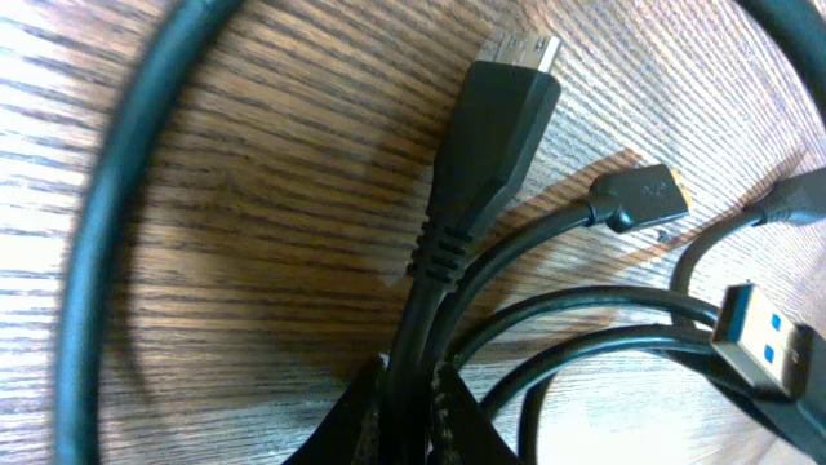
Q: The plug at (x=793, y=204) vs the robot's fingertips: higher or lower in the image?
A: In the image, the plug at (x=793, y=204) appears higher than the robot's fingertips.
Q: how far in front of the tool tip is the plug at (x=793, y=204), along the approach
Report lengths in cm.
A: 9.2 centimetres.
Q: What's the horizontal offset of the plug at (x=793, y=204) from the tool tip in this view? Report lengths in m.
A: About 0.161 metres right.
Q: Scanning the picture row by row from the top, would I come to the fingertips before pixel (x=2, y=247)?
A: No.
